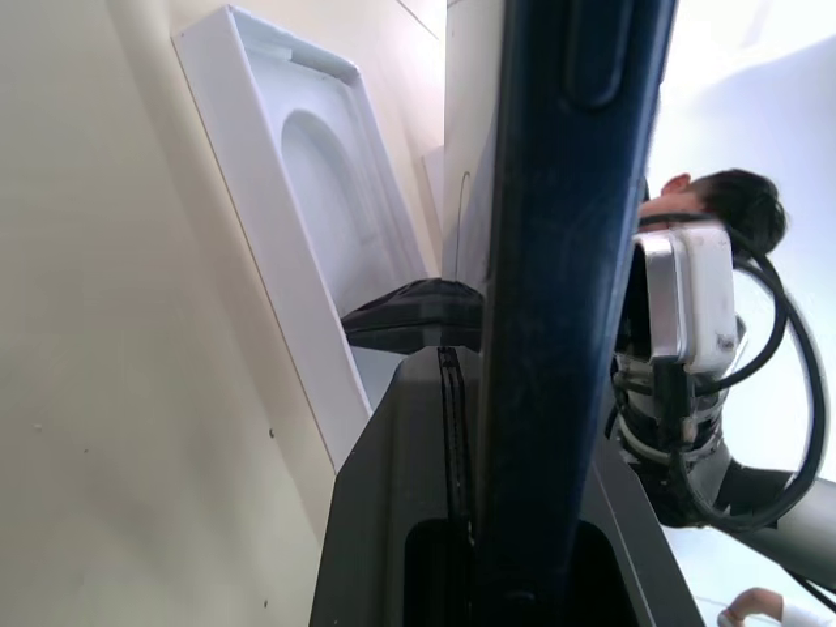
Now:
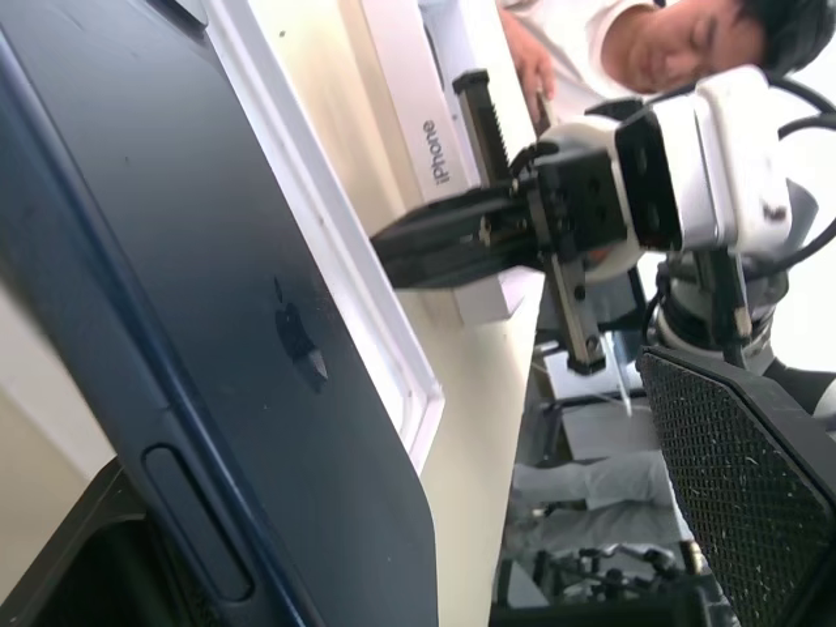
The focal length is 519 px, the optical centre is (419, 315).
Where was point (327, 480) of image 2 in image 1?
on the gripper
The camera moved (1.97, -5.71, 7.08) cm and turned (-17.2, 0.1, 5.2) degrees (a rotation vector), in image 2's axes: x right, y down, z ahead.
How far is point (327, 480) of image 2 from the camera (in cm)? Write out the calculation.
Match in image 1: it moves with the camera, so can't triangulate
Depth by eye ≈ 7.8 cm
